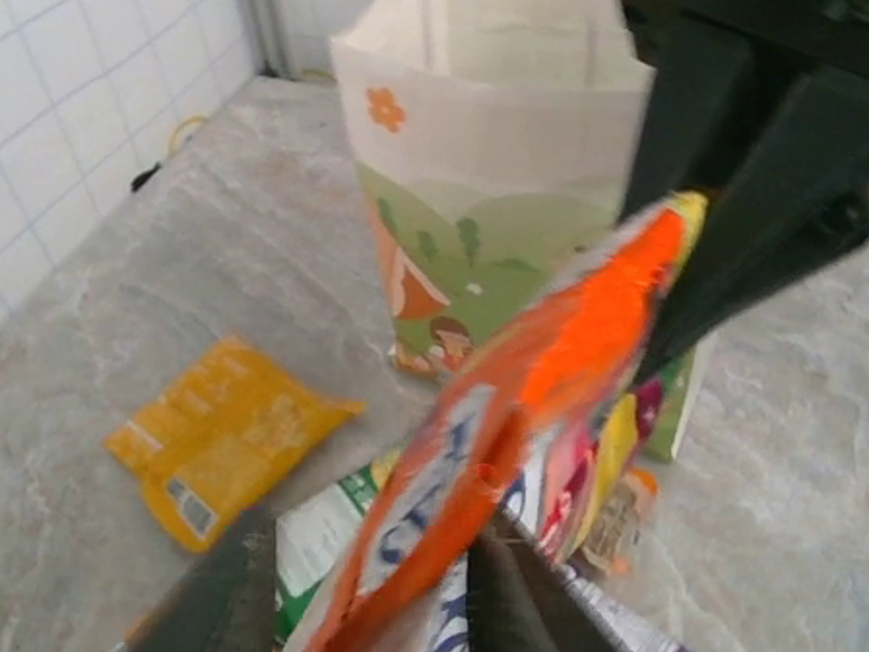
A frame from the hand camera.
After the wrist spins the camera half a turn around its viewing axis, where would the yellow packet at [206, 451] be relative to the red-yellow packet at [555, 369]: right or left? Answer in JSON. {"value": "right"}
The arm sets a ruler down so it separates the green packet at [319, 528] from the red-yellow packet at [555, 369]. Which side of the ruler is the green packet at [319, 528] on in the image, right or left? Answer in JSON. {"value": "left"}
Is the yellow packet at [206, 451] farther from the left or right edge of the photo? Answer in JSON. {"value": "right"}
If two balls were rolled at equal speed straight from the camera, one to the yellow packet at [206, 451] and one to the red-yellow packet at [555, 369], which object would be hit first, the red-yellow packet at [555, 369] or the yellow packet at [206, 451]? Answer in JSON. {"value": "the red-yellow packet"}
